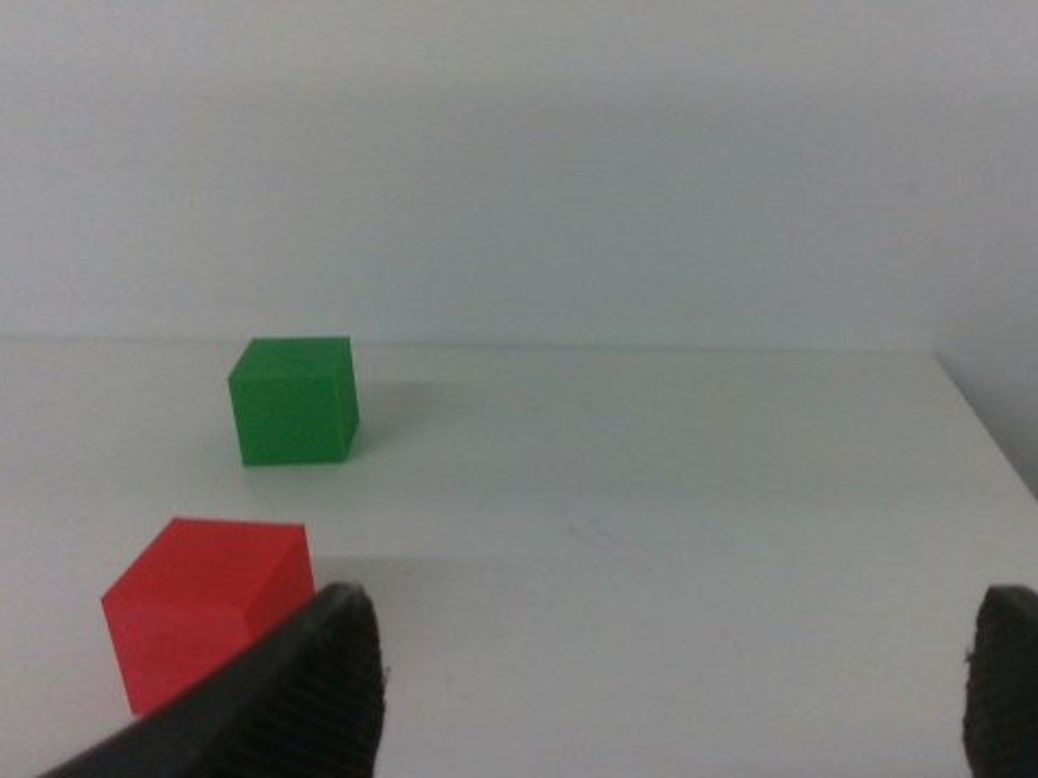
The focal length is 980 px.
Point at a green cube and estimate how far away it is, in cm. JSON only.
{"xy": [295, 400], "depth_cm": 49.5}
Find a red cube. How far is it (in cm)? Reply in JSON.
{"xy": [208, 612], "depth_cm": 33.1}
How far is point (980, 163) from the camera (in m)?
0.61
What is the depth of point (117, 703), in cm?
35.3
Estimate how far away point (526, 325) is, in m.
0.65
